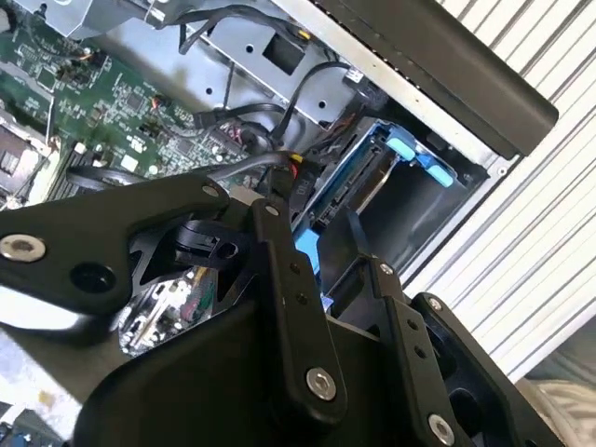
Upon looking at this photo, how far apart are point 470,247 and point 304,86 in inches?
10.07

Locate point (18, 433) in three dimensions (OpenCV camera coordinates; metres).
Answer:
(-0.244, 0.185, 0.321)

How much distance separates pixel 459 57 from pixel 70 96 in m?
0.33

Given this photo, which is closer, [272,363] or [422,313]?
[272,363]

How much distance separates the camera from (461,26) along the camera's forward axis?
182mm

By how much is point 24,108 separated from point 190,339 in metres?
0.38

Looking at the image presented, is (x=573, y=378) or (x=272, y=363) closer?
(x=272, y=363)

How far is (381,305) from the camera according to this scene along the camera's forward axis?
0.10m

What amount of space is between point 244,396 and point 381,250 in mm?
218

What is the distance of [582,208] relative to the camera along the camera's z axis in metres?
0.37

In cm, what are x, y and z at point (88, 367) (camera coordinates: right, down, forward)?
(-3.5, 2.4, 6.1)

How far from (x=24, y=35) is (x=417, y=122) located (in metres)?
0.34

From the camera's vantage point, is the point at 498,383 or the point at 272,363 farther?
the point at 498,383

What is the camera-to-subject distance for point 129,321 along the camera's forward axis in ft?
1.30

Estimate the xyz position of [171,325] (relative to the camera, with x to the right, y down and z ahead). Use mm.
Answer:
(-136, 111, 398)

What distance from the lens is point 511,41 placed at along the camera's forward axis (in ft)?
1.07

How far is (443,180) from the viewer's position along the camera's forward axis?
0.684ft

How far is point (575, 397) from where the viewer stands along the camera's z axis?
25.81 inches

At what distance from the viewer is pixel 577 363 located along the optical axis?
28.13 inches

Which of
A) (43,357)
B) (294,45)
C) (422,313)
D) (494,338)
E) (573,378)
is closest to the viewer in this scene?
(43,357)

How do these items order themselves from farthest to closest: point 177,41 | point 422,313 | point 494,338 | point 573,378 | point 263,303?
point 573,378, point 494,338, point 177,41, point 422,313, point 263,303

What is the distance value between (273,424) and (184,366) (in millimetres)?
18

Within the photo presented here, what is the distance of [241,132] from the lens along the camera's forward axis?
0.33 meters
